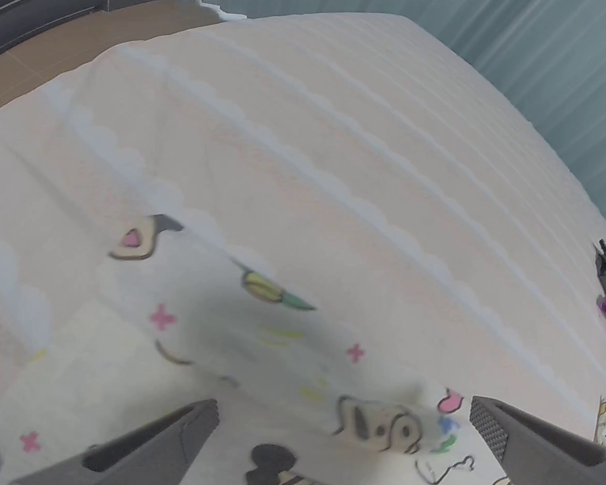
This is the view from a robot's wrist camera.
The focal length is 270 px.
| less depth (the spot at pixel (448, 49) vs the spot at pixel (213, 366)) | The spot at pixel (213, 366). |
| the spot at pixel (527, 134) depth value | 54.6 centimeters. |
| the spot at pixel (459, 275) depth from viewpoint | 16.3 centimeters. |
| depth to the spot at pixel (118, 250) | 10.6 centimeters. |
